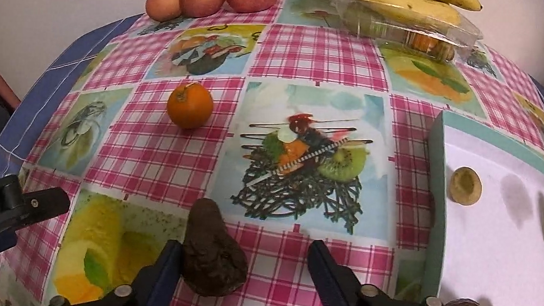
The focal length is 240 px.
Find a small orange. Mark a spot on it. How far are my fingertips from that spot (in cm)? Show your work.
Where the fingertips would meet: pixel (245, 248), depth ≈ 12.9 cm
Small orange: pixel (189, 103), depth ≈ 15.8 cm
Forward = object depth - fingertip depth = 15.8 - 12.9 = 2.9 cm
Right of the fingertips ≈ -3.9 cm
Down from the fingertips ≈ -9.3 cm
Total distance = sqrt(forward^2 + right^2 + down^2) = sqrt(2.9^2 + (-3.9)^2 + (-9.3)^2) = 10.5 cm
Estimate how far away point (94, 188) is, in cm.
17.2
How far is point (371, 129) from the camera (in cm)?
15.0
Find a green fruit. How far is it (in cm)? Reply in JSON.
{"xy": [346, 164], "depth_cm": 14.3}
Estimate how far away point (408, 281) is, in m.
0.10
